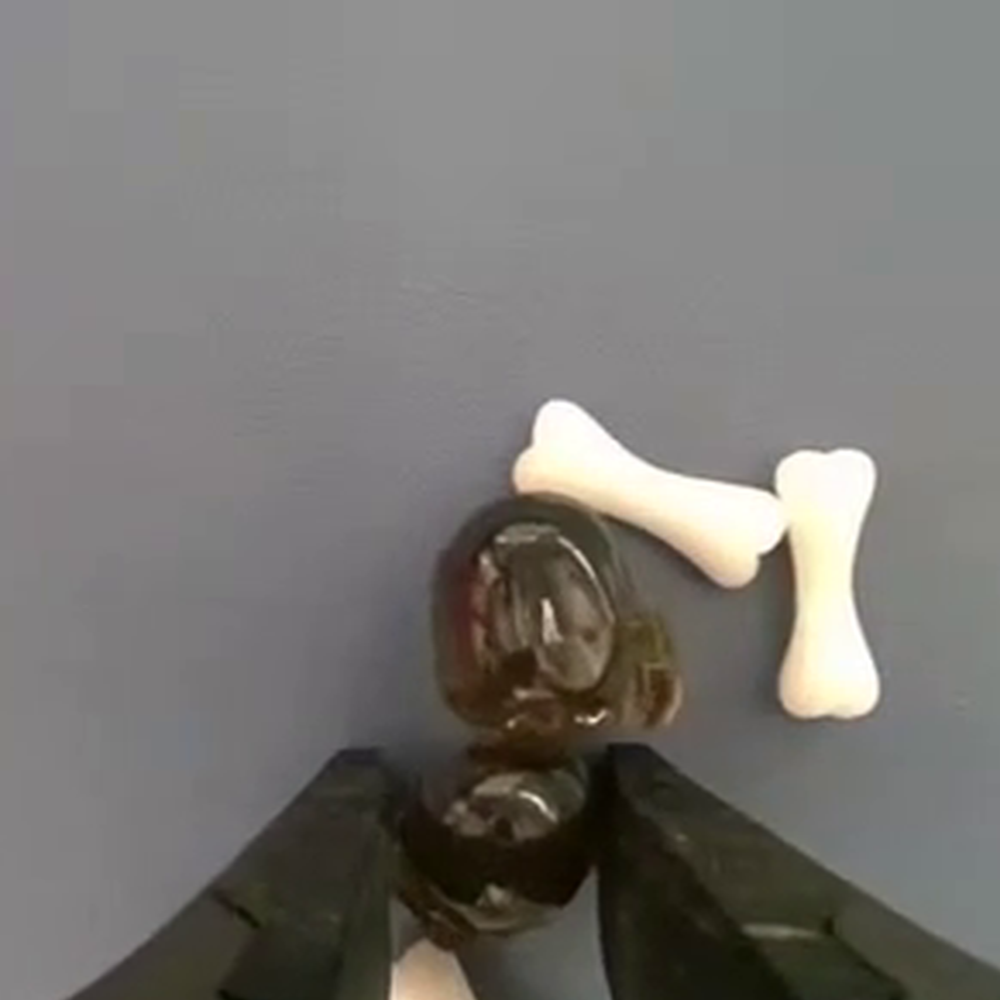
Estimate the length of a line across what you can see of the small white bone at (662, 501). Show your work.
Physical size ≈ 2.3 cm
Edge pixels: (533, 442), (767, 549)
Size in the image = √((767 − 533)² + (549 − 442)²) = 257 px
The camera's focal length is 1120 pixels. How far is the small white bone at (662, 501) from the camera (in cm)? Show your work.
Distance from the camera = focal length × physical size / size in the image = 1120 × 2.3 / 257 = 10.0 cm
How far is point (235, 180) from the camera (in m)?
0.101
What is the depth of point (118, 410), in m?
0.103
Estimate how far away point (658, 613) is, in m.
0.104
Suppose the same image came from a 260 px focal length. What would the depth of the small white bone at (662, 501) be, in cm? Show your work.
Distance from the camera = focal length × physical size / size in the image = 260 × 2.3 / 257 = 2.3 cm
